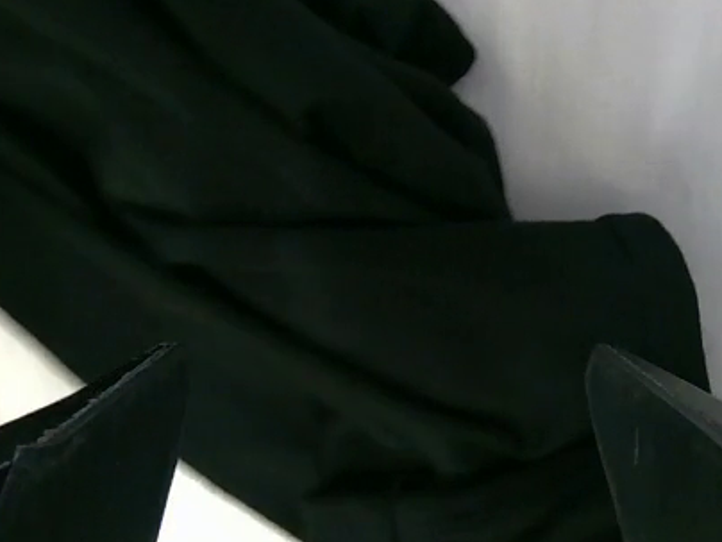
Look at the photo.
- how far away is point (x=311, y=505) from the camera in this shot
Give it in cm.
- 22.2 centimetres
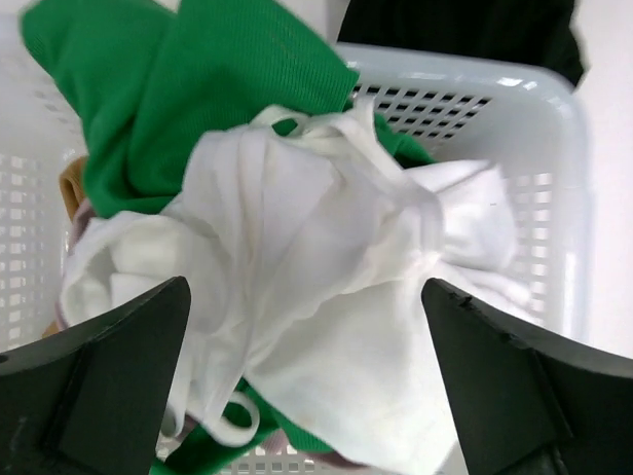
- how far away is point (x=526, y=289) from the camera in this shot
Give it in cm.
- 20.2 centimetres
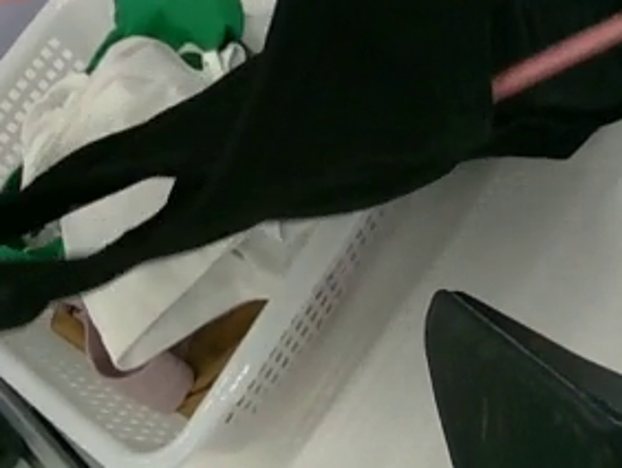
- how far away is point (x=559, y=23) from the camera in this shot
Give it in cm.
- 49.4 centimetres
